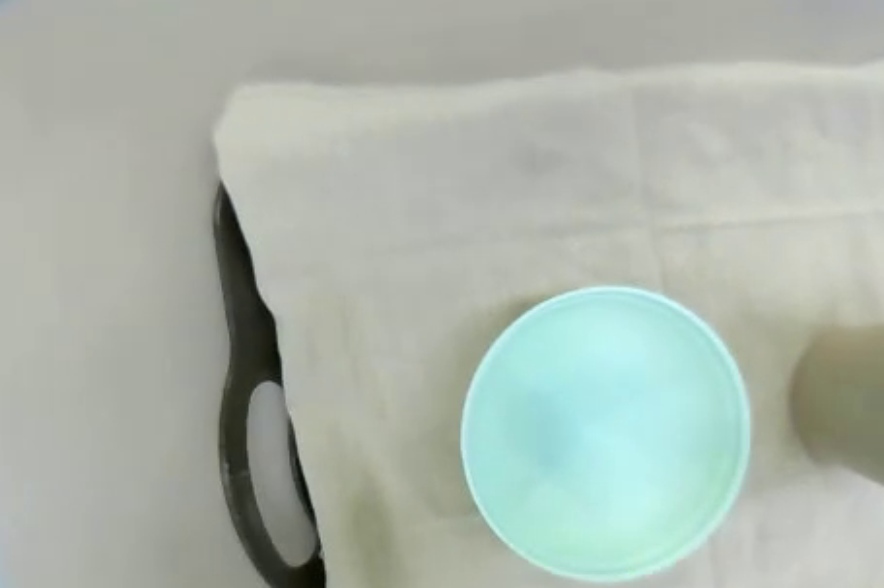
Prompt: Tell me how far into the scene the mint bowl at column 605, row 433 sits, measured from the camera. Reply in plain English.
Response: Relative to the camera, the mint bowl at column 605, row 433 sits at a depth of 11.8in.

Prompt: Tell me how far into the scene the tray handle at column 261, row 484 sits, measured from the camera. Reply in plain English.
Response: Relative to the camera, the tray handle at column 261, row 484 sits at a depth of 12.5in.

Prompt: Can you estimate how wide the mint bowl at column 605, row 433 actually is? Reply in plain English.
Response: From the image, the width of the mint bowl at column 605, row 433 is estimated at 4.6in.

